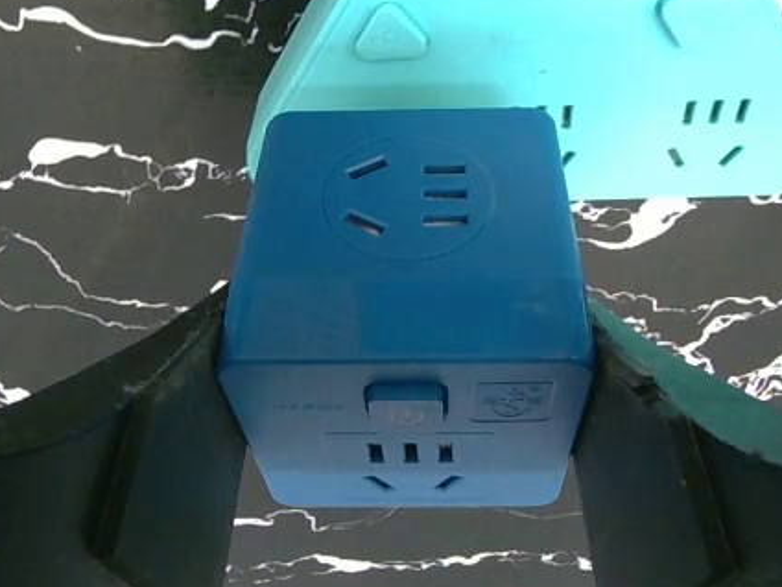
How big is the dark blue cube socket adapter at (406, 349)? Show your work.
Real size ~ 7.7 cm
Edge pixels: (406, 111), (406, 504)
Apparent size = 504 - 111 = 393 px
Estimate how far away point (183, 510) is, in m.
0.10
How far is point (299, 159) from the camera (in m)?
0.14
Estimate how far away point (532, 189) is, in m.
0.13
